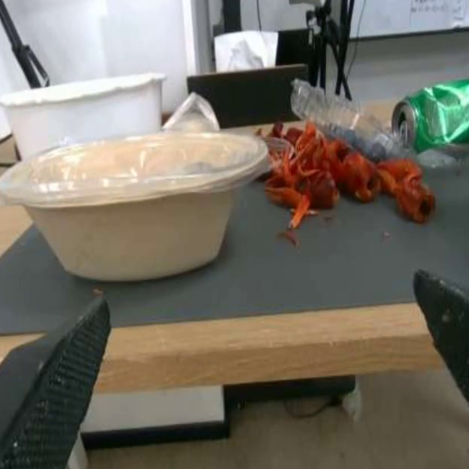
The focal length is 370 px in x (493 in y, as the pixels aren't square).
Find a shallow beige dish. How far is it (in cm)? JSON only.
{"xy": [135, 207], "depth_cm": 23.8}
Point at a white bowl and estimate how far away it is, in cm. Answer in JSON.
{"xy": [59, 115], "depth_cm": 42.8}
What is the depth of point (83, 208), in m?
0.238
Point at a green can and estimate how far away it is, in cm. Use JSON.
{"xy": [466, 111], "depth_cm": 43.8}
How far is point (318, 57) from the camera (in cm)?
222.3
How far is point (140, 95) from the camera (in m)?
0.469
